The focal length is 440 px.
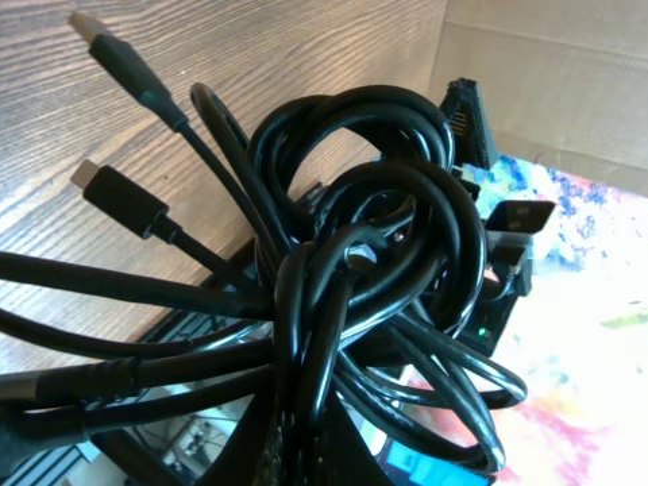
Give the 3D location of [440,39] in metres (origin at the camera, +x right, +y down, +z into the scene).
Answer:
(0.212, -0.371, 0.811)

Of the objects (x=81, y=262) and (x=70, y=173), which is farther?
(x=81, y=262)

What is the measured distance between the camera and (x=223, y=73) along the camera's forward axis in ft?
1.221

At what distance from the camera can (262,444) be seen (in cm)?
6.4

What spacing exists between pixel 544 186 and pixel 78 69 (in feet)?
2.777

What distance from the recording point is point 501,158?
89.3 cm

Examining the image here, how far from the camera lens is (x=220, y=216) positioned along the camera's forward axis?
45.1 centimetres

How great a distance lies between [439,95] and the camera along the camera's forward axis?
867 mm

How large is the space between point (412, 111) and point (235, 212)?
37.2 centimetres

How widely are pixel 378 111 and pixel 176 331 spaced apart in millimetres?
377

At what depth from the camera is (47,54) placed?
24.2 centimetres

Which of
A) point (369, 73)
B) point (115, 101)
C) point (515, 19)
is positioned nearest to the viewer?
point (115, 101)

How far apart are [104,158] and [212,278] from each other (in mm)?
196

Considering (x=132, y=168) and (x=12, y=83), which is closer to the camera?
(x=12, y=83)

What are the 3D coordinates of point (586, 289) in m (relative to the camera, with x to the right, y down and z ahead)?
(0.539, 0.096, 0.924)

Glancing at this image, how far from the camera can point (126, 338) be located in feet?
1.312

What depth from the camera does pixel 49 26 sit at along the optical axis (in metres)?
0.237

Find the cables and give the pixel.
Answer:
(375, 243)
